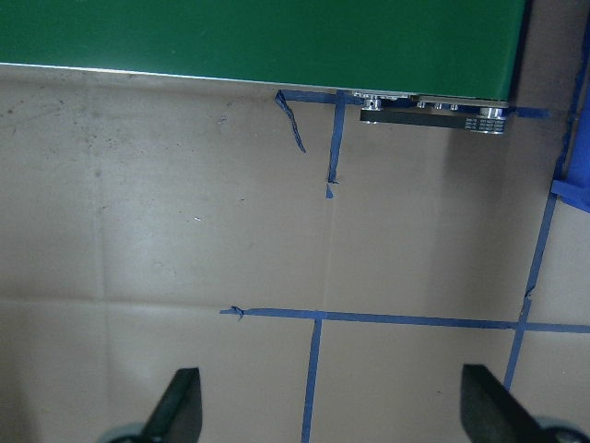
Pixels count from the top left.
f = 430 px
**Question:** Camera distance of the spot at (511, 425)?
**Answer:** Around 11.0 cm.

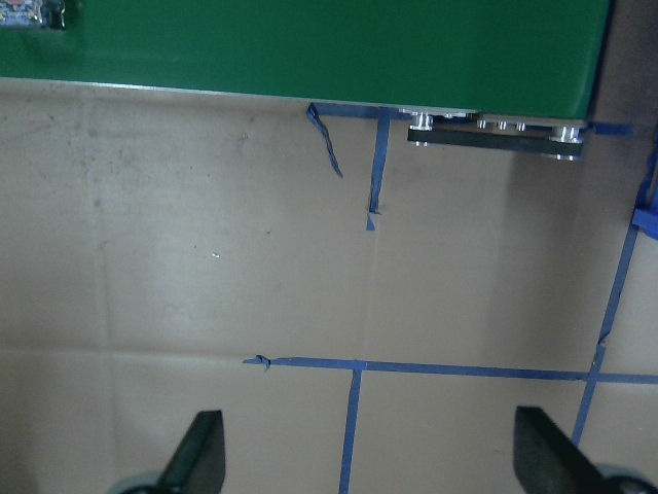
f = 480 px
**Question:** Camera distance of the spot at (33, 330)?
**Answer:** Around 45.8 cm.

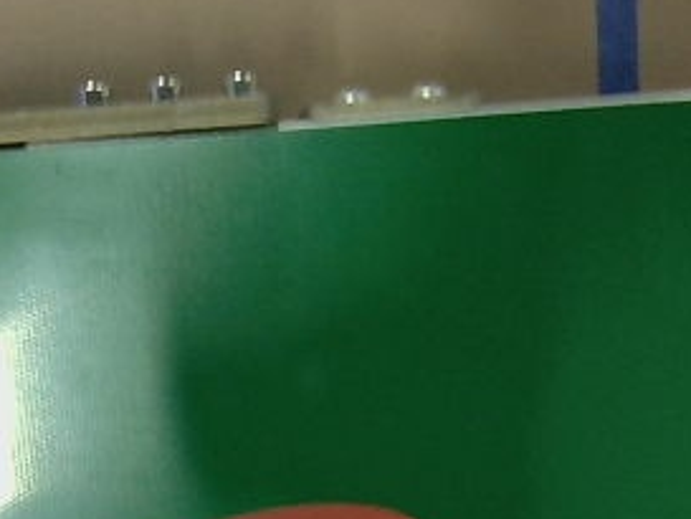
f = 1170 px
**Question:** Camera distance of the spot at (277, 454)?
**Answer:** Around 22.9 cm.

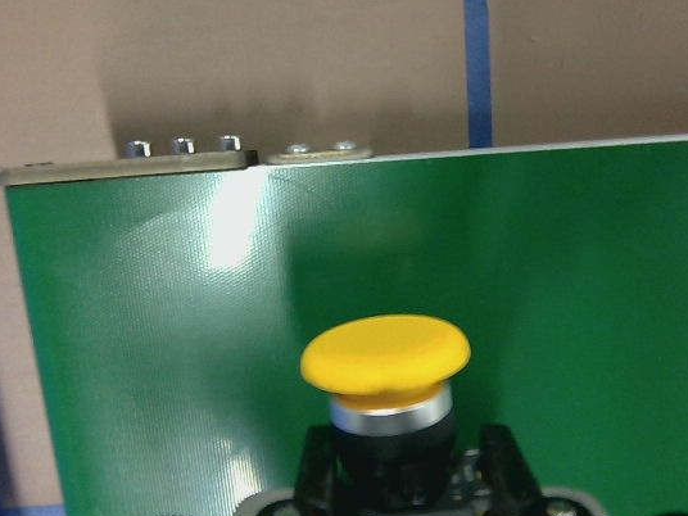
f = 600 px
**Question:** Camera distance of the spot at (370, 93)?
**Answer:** Around 24.4 cm.

